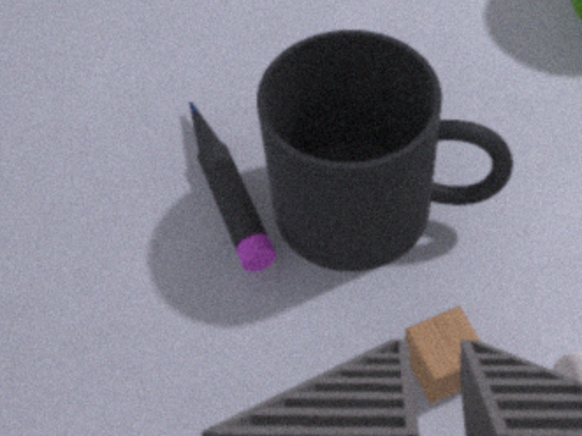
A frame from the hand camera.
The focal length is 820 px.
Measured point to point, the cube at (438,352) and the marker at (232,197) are 0.133 m apart.
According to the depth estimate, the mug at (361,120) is 0.434 m from the camera.
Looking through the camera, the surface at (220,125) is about 0.470 m away.
